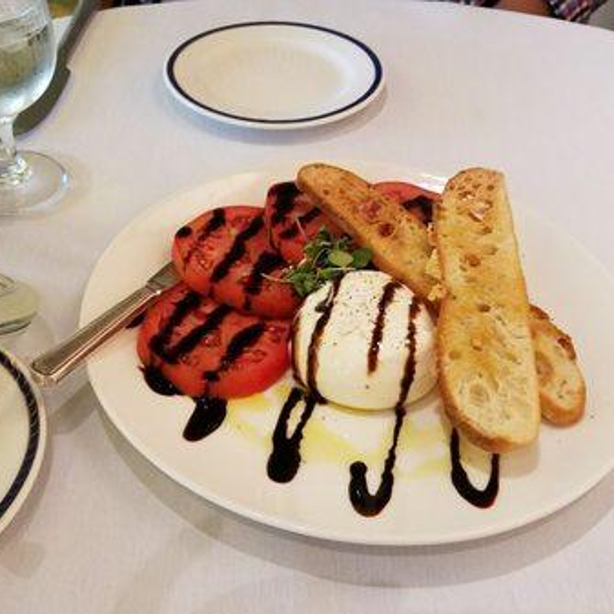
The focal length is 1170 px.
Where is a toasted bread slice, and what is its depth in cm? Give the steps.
Pixel: (425, 274)
Edge pixels: (305, 168), (585, 401)
Size in the image = sqrt((585 - 305)^2 + (401 - 168)^2) = 364 px
Real size: about 19.0 cm
Depth = focal length * real size / size in the image = 1170 * 19.0 / 364 = 61.1 cm
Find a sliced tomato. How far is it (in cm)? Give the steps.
Pixel: (212, 347)
Edge pixels: (141, 328), (288, 365)
Size in the image = sqrt((288 - 141)^2 + (365 - 328)^2) = 152 px
Real size: about 7.3 cm
Depth = focal length * real size / size in the image = 1170 * 7.3 / 152 = 56.2 cm
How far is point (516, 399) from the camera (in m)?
0.521
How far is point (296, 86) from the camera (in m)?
0.795
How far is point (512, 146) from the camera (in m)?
0.737
